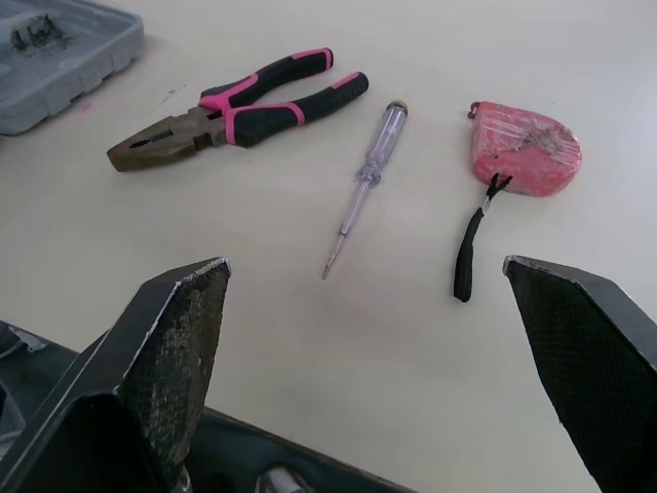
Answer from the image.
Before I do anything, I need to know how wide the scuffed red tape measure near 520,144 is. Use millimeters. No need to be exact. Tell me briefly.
roughly 58 mm
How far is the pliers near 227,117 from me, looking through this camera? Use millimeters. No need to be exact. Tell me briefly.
Around 219 mm.
